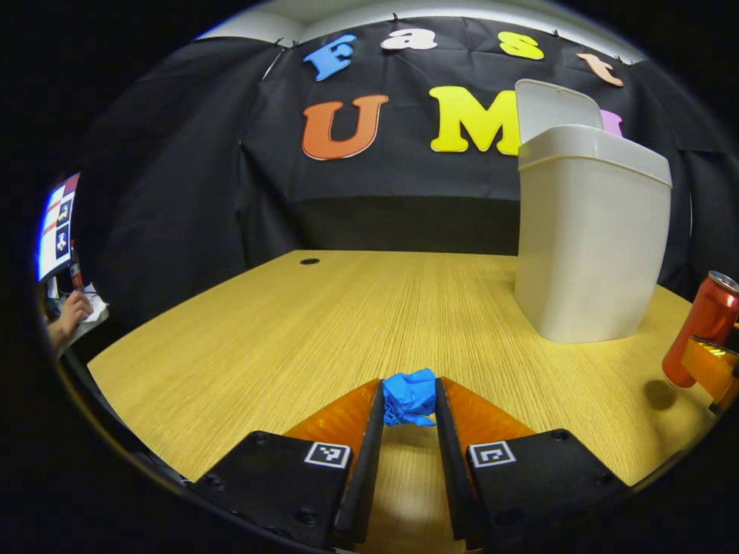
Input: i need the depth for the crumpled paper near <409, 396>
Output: 0.125 metres.
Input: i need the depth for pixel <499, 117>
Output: 0.505 metres.
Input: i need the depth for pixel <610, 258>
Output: 0.160 metres.
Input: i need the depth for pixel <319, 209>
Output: 0.735 metres.
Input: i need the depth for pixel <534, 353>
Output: 0.206 metres.
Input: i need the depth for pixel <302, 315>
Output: 0.336 metres.
